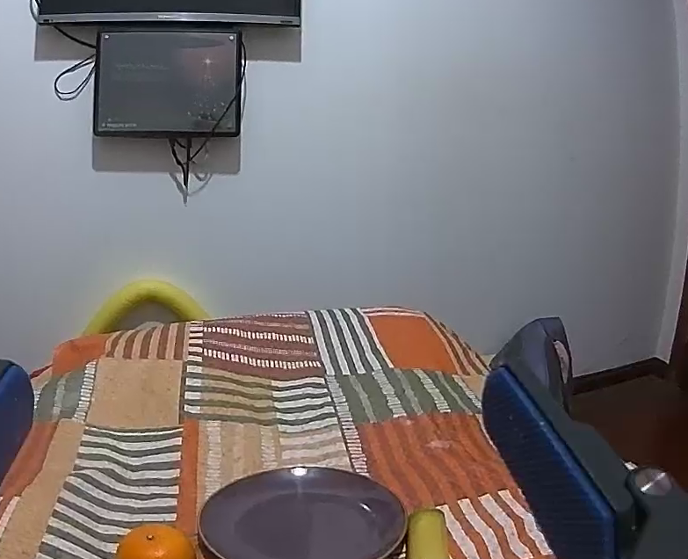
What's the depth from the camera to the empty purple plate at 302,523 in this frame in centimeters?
~49.7 cm
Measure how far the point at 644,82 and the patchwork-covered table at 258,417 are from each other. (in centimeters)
~202.1 cm
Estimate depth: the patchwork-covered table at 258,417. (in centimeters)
~67.9 cm
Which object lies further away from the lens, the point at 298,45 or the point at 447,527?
The point at 298,45
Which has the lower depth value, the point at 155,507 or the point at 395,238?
The point at 155,507
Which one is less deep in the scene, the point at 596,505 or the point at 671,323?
The point at 596,505
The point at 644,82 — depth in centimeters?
~185.2 cm
